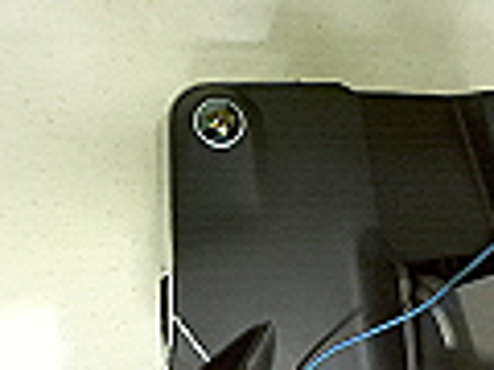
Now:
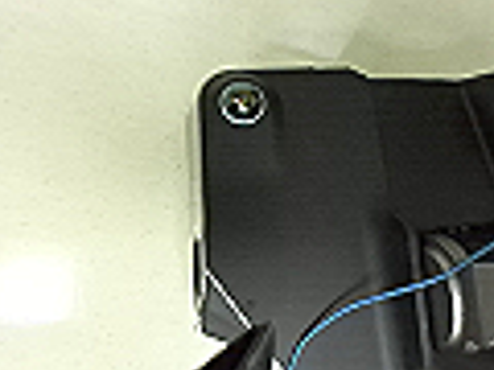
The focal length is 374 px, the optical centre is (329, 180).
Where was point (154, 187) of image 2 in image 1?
[121, 197]
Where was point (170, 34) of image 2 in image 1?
[141, 28]
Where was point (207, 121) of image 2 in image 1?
[179, 144]
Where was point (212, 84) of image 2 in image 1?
[183, 100]
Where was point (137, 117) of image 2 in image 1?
[103, 120]
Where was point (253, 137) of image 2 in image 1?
[230, 163]
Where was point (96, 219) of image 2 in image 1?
[55, 233]
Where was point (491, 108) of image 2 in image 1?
[487, 131]
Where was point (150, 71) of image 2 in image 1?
[118, 69]
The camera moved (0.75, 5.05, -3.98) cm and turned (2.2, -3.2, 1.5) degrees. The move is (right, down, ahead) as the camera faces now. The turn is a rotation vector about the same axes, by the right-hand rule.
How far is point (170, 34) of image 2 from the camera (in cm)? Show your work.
In image 1: (141, 28)
Lens distortion: small
Corrected for the turn = (141, 28) rotated by (-2.2, 3.2, -1.5) degrees = (165, 53)
Disparity in y = 53 - 34 = 19 px
Pixels from centre = 53 - 180 = -127 px
Depth = (focal length * move down - pixels from centre * move ahead) / disparity = (374 * 5.05 - (-127) * (-3.98)) / 19 = (1888.7 - 505.46) / 19 = 1383.24 / 19 = 72.8 cm
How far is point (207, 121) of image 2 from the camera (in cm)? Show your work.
In image 1: (179, 144)
Lens distortion: small
Corrected for the turn = (179, 144) rotated by (-2.2, 3.2, -1.5) degrees = (202, 163)
Disparity in y = 163 - 121 = 42 px
Pixels from centre = 163 - 180 = -17 px
Depth = (focal length * move down - pixels from centre * move ahead) / disparity = (374 * 5.05 - (-17) * (-3.98)) / 42 = (1888.7 - 67.66) / 42 = 1821.04 / 42 = 43.4 cm
